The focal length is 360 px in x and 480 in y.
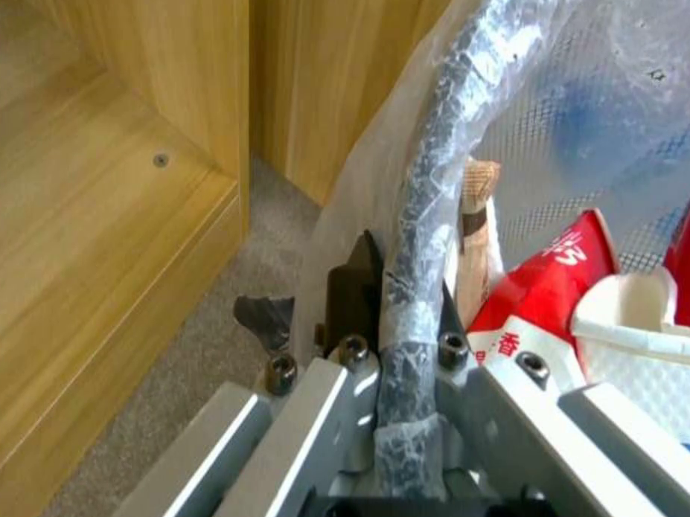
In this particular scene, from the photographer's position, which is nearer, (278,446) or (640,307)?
(278,446)

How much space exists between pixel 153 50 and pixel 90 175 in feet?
0.34

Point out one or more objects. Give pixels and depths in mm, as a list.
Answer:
- red-white carton (544, 305): 174 mm

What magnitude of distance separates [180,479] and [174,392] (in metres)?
0.33

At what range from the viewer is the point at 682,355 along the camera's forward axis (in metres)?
0.14

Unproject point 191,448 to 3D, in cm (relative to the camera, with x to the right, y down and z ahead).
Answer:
(-3.0, 2.8, 7.1)

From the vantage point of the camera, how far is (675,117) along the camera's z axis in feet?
0.56

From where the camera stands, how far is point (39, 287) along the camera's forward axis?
0.936 feet

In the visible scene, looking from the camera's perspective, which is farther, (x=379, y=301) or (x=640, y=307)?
(x=640, y=307)

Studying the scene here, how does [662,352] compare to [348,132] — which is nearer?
[662,352]

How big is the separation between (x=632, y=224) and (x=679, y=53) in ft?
0.21

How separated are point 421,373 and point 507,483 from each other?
2.8 cm

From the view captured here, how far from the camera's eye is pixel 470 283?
180 mm

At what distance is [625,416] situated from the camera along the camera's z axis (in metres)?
0.08

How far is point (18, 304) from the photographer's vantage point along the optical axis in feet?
0.91

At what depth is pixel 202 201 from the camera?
0.35 metres

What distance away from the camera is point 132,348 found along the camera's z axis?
31.8cm

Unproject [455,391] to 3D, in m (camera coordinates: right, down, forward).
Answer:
(0.030, 0.027, 0.097)
